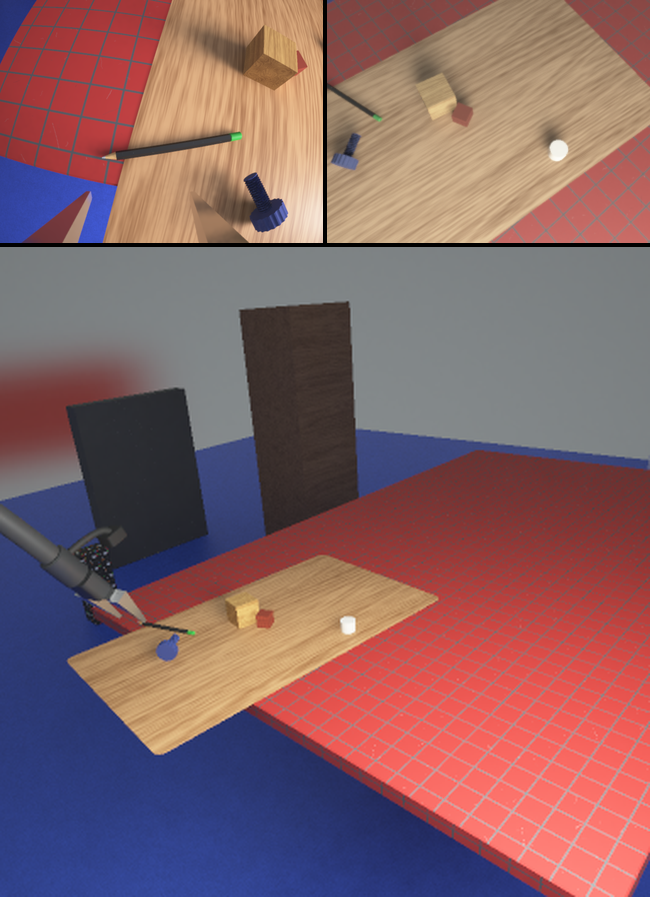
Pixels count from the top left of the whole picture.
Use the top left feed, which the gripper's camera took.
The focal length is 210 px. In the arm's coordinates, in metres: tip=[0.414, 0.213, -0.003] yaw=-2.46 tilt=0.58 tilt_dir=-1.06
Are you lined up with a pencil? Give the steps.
Pencil: at (173, 147)
Spot straight below the gripper: (137, 193)
Gap right in the image ≈ 0.035 m
Gap up in the image ≈ 0.044 m
Image right, in the arm's axes = (cos(yaw), sin(yaw)) = (cos(-2.46), sin(-2.46)) = (-0.777, -0.630)
Image up, in the arm's axes = (-sin(yaw), cos(yaw)) = (0.630, -0.777)
Move = gap right × image right + gap up × image up = 0.035 × (-0.777, -0.630) + 0.044 × (0.630, -0.777) = (0.001, -0.056) m
Goal = tip + move = (0.414, 0.213) + (0.001, -0.056) = (0.415, 0.157) m
Length of the move = √(0.001² + (-0.056)²) = 0.056 m
Lined up (within 0.02 m)? 0.056 ≥ 0.02, so no
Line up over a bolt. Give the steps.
Bolt: at (266, 209)
Spot straight below the gripper: (137, 193)
Gap right in the image ≈ 0.123 m
Gap up in the image ≈ -0.024 m
Image right, in the arm's axes = (cos(yaw), sin(yaw)) = (cos(-2.46), sin(-2.46)) = (-0.777, -0.630)
Image up, in the arm's axes = (-sin(yaw), cos(yaw)) = (0.630, -0.777)
Move = gap right × image right + gap up × image up = 0.123 × (-0.777, -0.630) + (-0.024) × (0.630, -0.777) = (-0.111, -0.059) m
Goal = tip + move = (0.414, 0.213) + (-0.111, -0.059) = (0.303, 0.154) m
Length of the move = √((-0.111)² + (-0.059)²) = 0.126 m
Lined up to begin with (within 0.02 m)? 0.126 ≥ 0.02, so no
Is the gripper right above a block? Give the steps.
Block: at (270, 59)
Spot straight below the gripper: (137, 193)
Gap right in the image ≈ 0.141 m
Gap up in the image ≈ 0.131 m
Image right, in the arm's axes = (cos(yaw), sin(yaw)) = (cos(-2.46), sin(-2.46)) = (-0.777, -0.630)
Image up, in the arm's axes = (-sin(yaw), cos(yaw)) = (0.630, -0.777)
Move = gap right × image right + gap up × image up = 0.141 × (-0.777, -0.630) + 0.131 × (0.630, -0.777) = (-0.027, -0.191) m
Goal = tip + move = (0.414, 0.213) + (-0.027, -0.191) = (0.387, 0.022) m
Length of the move = √((-0.027)² + (-0.191)²) = 0.193 m
Lined up (within 0.02 m)? 0.193 ≥ 0.02, so no
